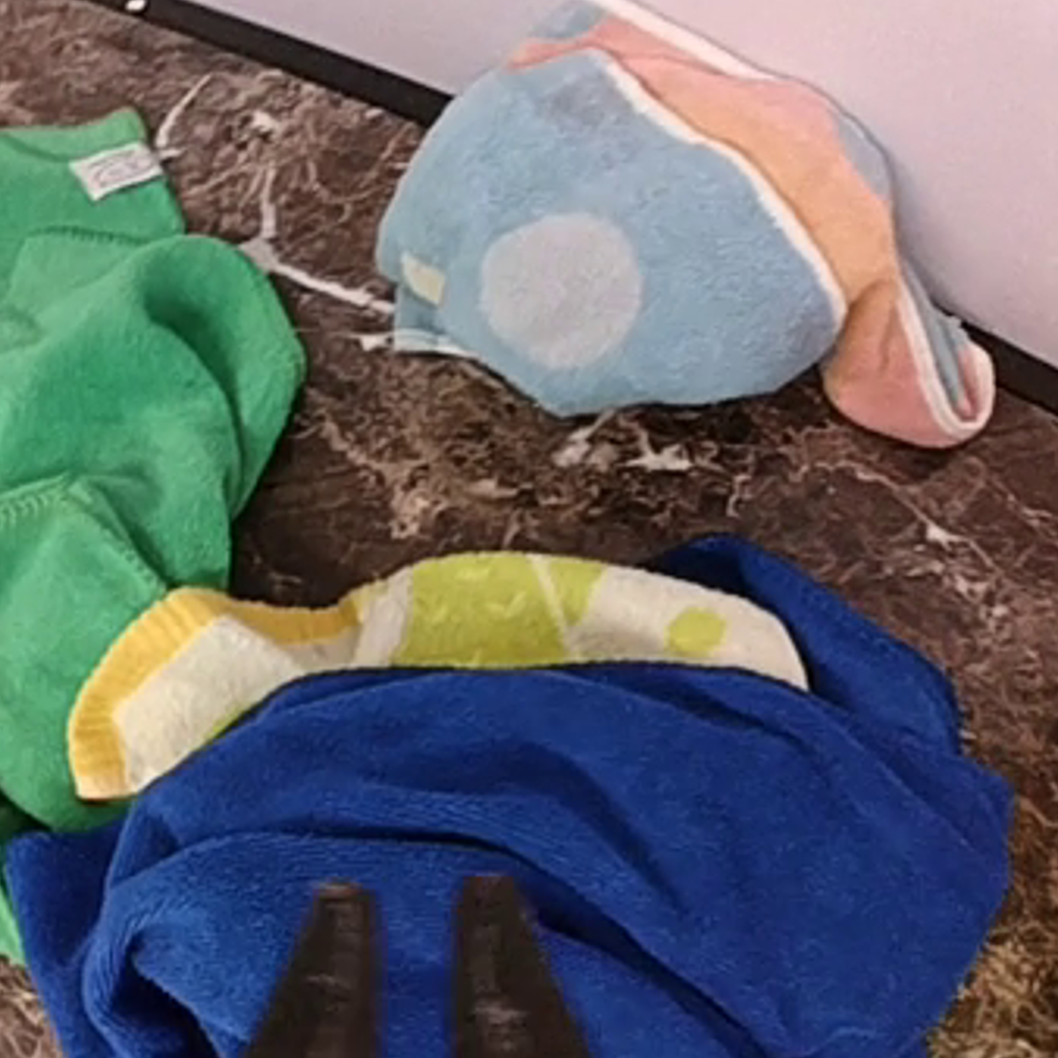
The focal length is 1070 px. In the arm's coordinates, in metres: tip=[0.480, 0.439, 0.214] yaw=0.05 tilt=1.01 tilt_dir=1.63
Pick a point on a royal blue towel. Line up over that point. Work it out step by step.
Royal blue towel: at (762, 868)
Where the gripper would land: (430, 962)
Gap right in the image: about 0.076 m
Gap up in the image: about 0.015 m
Image right, in the arm's axes = (cos(yaw), sin(yaw)) = (cos(0.05), sin(0.05)) = (0.999, 0.050)
Image up, in the arm's axes = (-sin(yaw), cos(yaw)) = (-0.050, 0.999)
Move = gap right * image right + gap up * image up = 0.076 * (0.999, 0.050) + 0.015 * (-0.050, 0.999) = (0.075, 0.019) m
Target = tip + move = (0.480, 0.439) + (0.075, 0.019) = (0.555, 0.458) m
Length of the move = sqrt(0.075^2 + 0.019^2) = 0.077 m
Already lined up (within 0.02 m)? 0.077 >= 0.02, so no
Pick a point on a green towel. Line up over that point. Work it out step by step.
Green towel: at (39, 383)
Where the gripper would land: (430, 962)
Gap right in the image: about -0.120 m
Gap up in the image: about 0.162 m
Image right, in the arm's axes = (cos(yaw), sin(yaw)) = (cos(0.05), sin(0.05)) = (0.999, 0.050)
Image up, in the arm's axes = (-sin(yaw), cos(yaw)) = (-0.050, 0.999)
Move = gap right * image right + gap up * image up = -0.120 * (0.999, 0.050) + 0.162 * (-0.050, 0.999) = (-0.128, 0.156) m
Target = tip + move = (0.480, 0.439) + (-0.128, 0.156) = (0.352, 0.595) m
Length of the move = sqrt((-0.128)^2 + 0.156^2) = 0.202 m
Already lined up (within 0.02 m)? 0.202 >= 0.02, so no
